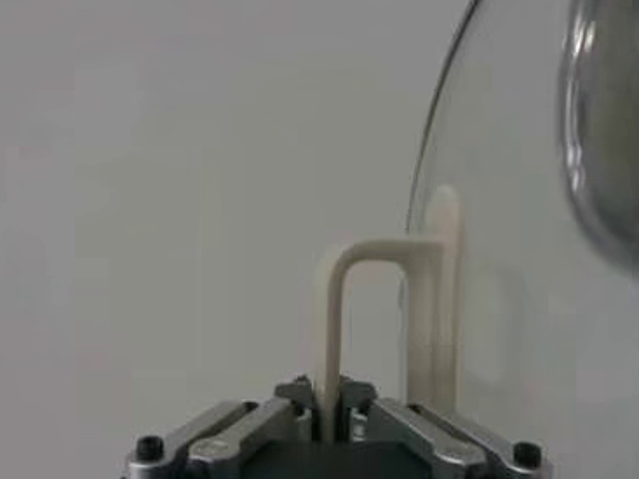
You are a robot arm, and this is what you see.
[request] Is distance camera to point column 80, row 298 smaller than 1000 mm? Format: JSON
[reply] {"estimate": true}
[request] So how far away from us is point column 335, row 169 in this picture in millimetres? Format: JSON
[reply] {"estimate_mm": 552}
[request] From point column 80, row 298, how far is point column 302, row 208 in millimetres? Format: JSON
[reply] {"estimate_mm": 234}
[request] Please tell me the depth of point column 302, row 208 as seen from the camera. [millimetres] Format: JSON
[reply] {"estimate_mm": 553}
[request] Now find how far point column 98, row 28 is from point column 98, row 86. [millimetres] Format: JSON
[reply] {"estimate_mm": 55}
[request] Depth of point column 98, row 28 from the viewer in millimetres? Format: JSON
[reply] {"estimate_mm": 545}
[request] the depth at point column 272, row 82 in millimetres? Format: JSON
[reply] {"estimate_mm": 550}
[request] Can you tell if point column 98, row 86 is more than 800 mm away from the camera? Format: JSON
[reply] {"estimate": false}
